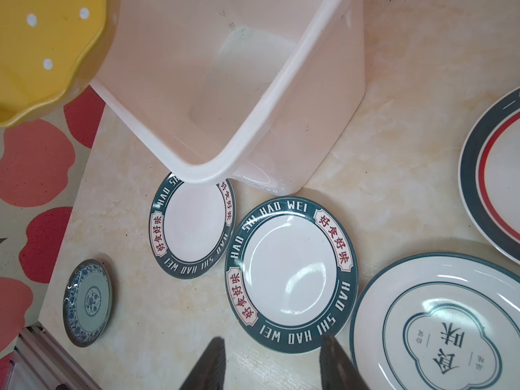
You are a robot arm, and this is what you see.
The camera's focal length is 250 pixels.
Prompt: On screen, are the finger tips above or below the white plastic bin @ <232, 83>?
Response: below

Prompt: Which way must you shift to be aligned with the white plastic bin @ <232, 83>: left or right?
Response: left

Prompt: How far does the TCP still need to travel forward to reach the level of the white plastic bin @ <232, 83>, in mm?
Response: 399 millimeters

